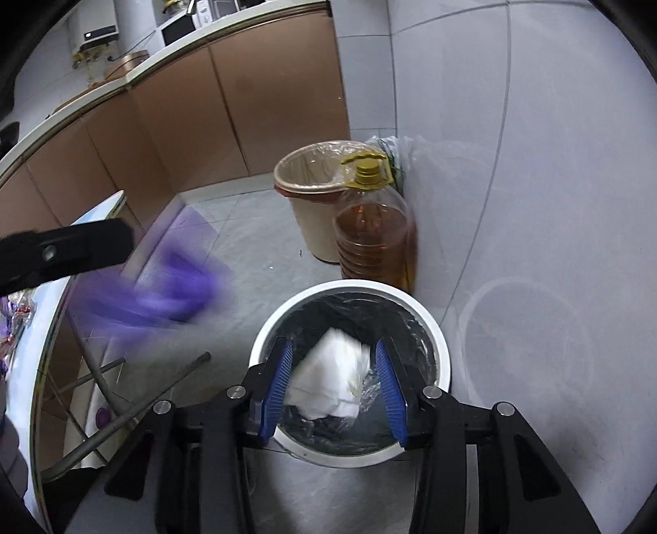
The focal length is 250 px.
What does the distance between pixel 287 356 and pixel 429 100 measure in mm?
367

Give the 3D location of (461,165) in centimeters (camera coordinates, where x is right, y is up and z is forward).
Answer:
(12.9, 11.6, 21.4)

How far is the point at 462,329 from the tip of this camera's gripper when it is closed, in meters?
0.181

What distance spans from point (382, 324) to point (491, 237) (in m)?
0.239

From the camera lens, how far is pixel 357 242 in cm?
47.2

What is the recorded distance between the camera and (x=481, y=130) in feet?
0.502

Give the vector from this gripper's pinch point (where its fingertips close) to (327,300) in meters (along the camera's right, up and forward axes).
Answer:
(-0.010, 0.007, 0.234)

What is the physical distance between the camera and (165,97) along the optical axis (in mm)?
662

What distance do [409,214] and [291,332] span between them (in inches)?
14.05

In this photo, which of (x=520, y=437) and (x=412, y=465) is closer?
(x=520, y=437)

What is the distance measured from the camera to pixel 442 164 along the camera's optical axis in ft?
0.919

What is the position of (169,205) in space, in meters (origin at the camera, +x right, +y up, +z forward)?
(-0.816, 0.371, 1.031)

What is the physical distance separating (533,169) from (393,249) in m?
0.370

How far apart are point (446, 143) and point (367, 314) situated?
10.41 inches

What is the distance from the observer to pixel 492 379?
0.531 feet

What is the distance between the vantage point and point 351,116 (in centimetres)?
63.0

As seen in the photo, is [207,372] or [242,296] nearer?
[207,372]

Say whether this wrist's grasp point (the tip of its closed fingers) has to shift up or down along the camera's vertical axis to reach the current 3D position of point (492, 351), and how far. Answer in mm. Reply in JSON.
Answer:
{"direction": "down", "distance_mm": 22}

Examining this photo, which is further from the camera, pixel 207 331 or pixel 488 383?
pixel 207 331

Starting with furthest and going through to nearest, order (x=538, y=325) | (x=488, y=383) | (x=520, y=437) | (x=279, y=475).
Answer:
(x=279, y=475)
(x=488, y=383)
(x=538, y=325)
(x=520, y=437)

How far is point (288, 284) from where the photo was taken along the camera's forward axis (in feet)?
2.340

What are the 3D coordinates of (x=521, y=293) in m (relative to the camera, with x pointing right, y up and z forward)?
(0.119, -0.008, 0.129)

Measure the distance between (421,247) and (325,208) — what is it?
9.11 inches

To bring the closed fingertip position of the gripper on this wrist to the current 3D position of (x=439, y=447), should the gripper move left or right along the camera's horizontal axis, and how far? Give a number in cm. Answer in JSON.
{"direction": "right", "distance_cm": 2.7}

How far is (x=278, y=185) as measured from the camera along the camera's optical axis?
1.820ft

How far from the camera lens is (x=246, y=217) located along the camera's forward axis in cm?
95.5

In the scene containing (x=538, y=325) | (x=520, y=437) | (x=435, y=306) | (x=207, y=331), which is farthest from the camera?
(x=207, y=331)
